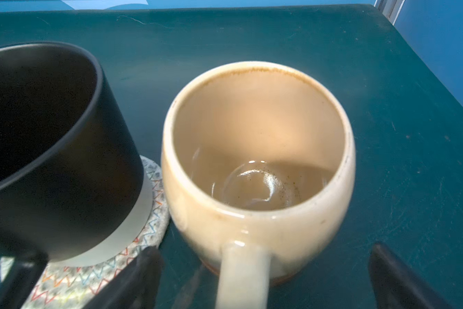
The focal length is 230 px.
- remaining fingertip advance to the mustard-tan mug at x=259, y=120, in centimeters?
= 7.9
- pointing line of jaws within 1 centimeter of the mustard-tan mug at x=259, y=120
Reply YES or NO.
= NO.
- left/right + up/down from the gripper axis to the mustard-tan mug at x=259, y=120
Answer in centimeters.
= right: 0.3, up: 2.0
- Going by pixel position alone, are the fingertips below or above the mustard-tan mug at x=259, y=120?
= Below.
